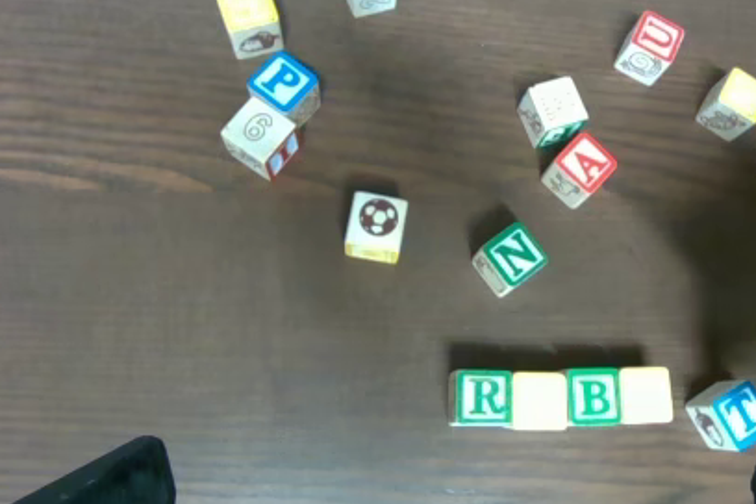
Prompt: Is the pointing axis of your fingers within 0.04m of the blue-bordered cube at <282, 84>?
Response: No.

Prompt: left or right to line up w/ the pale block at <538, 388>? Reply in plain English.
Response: With respect to the fingers, the pale block at <538, 388> is located on the right.

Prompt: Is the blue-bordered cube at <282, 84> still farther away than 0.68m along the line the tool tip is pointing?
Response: No.

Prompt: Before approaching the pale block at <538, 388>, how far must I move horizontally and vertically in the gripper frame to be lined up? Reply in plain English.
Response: The sideways and vertical offset from the gripper's axis to the pale block at <538, 388> is 0.044m right and 0.131m down.

